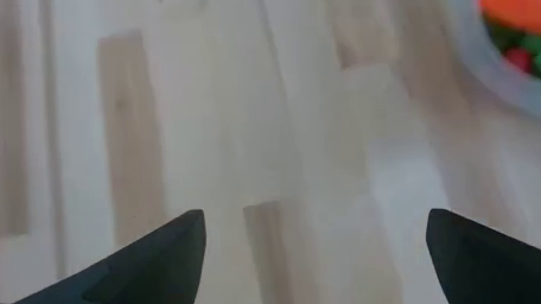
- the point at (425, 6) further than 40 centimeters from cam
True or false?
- False.
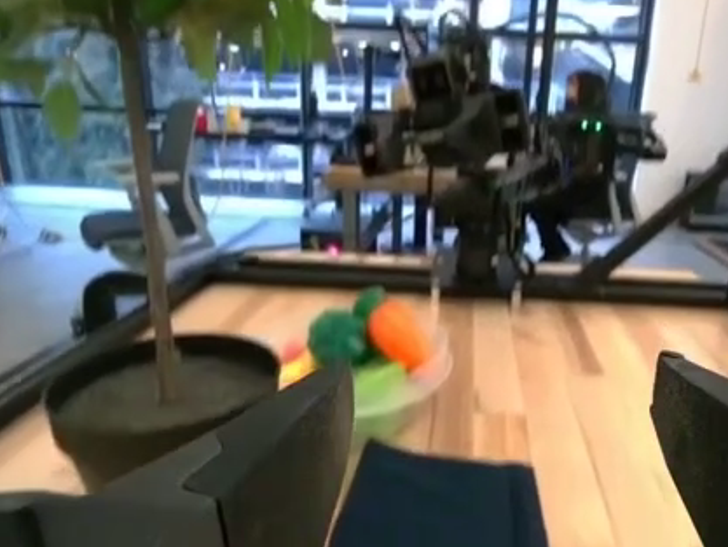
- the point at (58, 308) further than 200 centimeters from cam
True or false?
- True.
